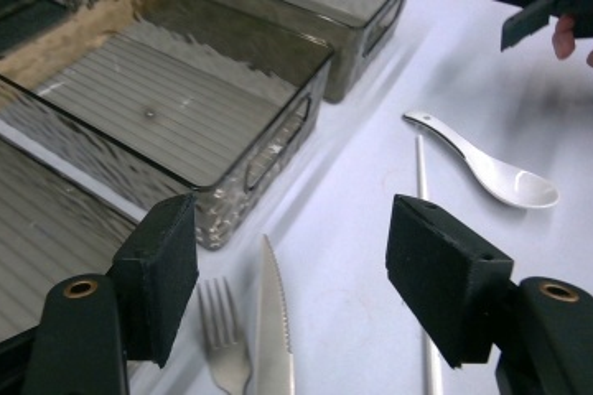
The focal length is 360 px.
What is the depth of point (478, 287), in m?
0.068
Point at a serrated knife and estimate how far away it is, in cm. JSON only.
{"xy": [272, 328], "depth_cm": 20.4}
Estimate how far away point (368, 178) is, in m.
0.286
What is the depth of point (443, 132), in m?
0.301
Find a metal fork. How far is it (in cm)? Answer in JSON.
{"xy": [223, 338], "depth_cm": 21.5}
